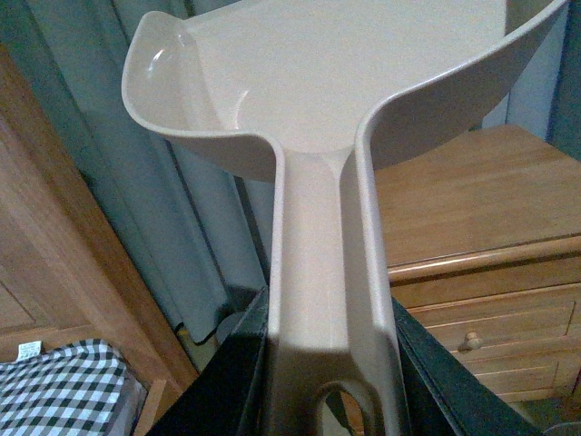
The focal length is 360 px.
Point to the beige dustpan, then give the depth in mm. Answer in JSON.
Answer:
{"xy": [337, 73], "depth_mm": 211}

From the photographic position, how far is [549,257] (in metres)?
0.488

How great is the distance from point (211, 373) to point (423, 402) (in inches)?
1.63

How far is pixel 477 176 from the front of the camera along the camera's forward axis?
64.8cm

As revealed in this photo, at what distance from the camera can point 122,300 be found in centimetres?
47.3

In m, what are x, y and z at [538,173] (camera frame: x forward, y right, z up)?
(0.609, 0.422, 0.083)

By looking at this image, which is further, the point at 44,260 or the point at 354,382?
the point at 44,260

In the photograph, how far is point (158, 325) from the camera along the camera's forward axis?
21.49 inches

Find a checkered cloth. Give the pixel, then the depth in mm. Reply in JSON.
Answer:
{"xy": [54, 381], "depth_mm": 469}

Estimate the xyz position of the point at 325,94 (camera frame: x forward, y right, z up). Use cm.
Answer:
(20.9, 2.0, 7.5)

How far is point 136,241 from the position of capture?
3.003 ft

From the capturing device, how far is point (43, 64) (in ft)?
2.202

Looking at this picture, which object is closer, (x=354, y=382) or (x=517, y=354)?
(x=354, y=382)

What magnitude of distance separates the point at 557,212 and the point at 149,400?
65.1 cm

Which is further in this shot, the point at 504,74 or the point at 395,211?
the point at 395,211

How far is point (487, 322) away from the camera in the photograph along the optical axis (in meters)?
0.562

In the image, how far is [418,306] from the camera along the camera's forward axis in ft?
1.784

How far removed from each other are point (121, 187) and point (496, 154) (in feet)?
2.596

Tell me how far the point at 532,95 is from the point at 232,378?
36.34 inches
